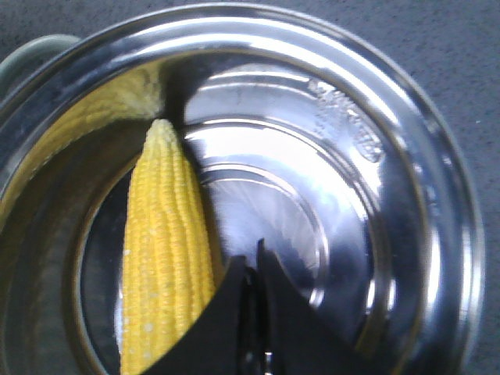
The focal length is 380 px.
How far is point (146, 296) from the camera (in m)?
0.193
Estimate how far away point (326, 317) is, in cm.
22.5
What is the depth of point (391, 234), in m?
0.196
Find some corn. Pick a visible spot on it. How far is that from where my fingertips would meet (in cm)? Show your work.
Where the fingertips would meet: at (257, 284), depth ≈ 11.7 cm
Corn: at (167, 277), depth ≈ 19.6 cm
Ahead = object depth − fingertip depth = 19.6 − 11.7 = 7.9 cm
Right of the fingertips ≈ -4.4 cm
Down from the fingertips ≈ 1.8 cm
Total distance = √(ahead² + right² + down²) = √(7.9² + (-4.4)² + 1.8²) = 9.2 cm
